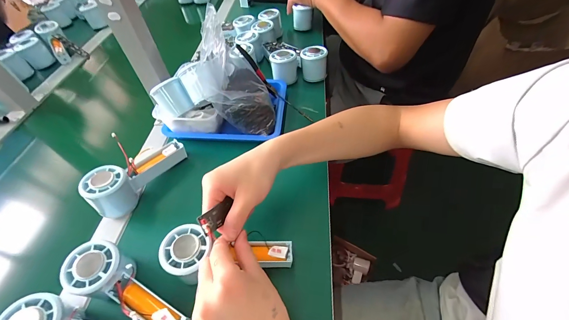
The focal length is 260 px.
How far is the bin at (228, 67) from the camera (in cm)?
45.7
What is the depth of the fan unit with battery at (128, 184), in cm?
40.6
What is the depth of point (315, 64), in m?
0.540
